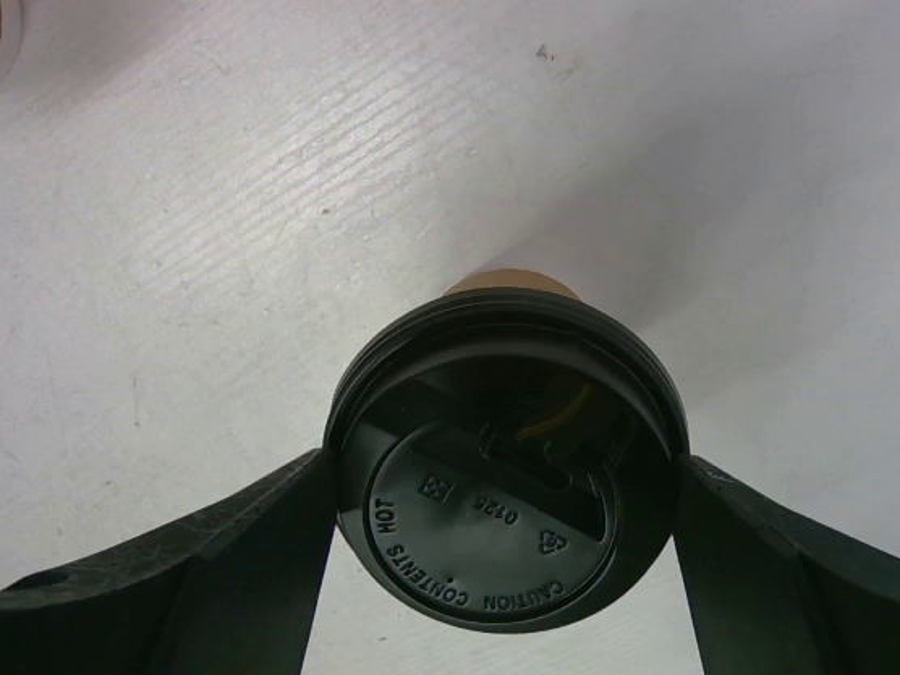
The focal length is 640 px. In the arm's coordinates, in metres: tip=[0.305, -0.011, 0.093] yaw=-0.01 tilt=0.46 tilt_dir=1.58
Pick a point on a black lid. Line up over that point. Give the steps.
Black lid: pixel (509, 429)
Where the gripper would land: (502, 466)
Error right in the image ≈ 0.002 m
Error up in the image ≈ 0.013 m
Image right, in the arm's axes = (cos(yaw), sin(yaw)) = (cos(-0.01), sin(-0.01)) = (1.000, -0.010)
Image up, in the arm's axes = (-sin(yaw), cos(yaw)) = (0.010, 1.000)
Move = error right × image right + error up × image up = 0.002 × (1.000, -0.010) + 0.013 × (0.010, 1.000) = (0.002, 0.013) m
New position = tip + move = (0.305, -0.011) + (0.002, 0.013) = (0.307, 0.002) m
Length of the move = √(0.002² + 0.013²) = 0.013 m
Lined up before moving (within 0.02 m)? 0.013 < 0.02, so yes
